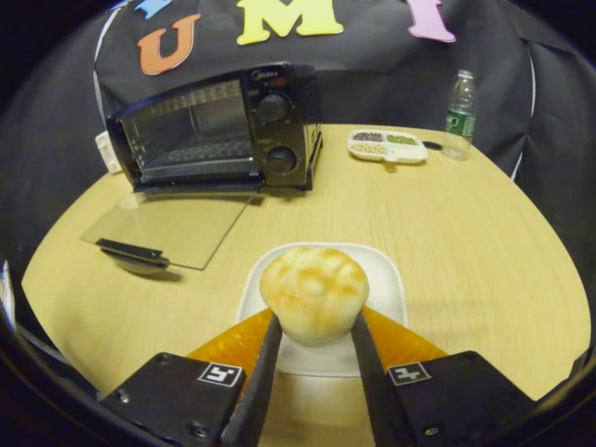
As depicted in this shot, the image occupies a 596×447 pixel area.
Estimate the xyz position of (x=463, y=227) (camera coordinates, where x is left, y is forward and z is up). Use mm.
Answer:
(-198, 219, -6)

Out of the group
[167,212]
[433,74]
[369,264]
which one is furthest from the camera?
[433,74]

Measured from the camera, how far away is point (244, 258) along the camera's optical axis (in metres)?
0.232

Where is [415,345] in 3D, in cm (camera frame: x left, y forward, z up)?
(-5.6, 8.3, -6.8)

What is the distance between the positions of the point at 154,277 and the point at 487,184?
517mm

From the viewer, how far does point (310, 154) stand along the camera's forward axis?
309mm

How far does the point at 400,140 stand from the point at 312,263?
39.7 cm

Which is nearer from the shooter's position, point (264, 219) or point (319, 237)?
point (319, 237)

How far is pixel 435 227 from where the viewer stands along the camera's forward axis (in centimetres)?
22.7

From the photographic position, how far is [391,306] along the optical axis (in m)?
0.161

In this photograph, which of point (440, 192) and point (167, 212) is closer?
point (440, 192)

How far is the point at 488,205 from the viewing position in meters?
0.239

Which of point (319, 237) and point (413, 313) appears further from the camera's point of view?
point (319, 237)

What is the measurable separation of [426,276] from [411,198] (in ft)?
0.458

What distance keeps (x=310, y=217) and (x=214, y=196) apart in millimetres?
164

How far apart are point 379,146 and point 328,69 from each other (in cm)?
39.7

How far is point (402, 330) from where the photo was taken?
101mm

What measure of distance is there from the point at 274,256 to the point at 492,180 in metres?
0.396

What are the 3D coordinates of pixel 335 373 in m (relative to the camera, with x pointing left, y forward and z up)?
(-0.024, 0.127, -0.123)

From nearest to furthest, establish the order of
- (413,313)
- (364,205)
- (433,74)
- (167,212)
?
(413,313), (364,205), (167,212), (433,74)

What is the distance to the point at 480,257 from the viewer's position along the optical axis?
0.594 ft

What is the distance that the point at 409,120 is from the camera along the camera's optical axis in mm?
586

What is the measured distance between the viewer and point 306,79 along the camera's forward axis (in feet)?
0.903
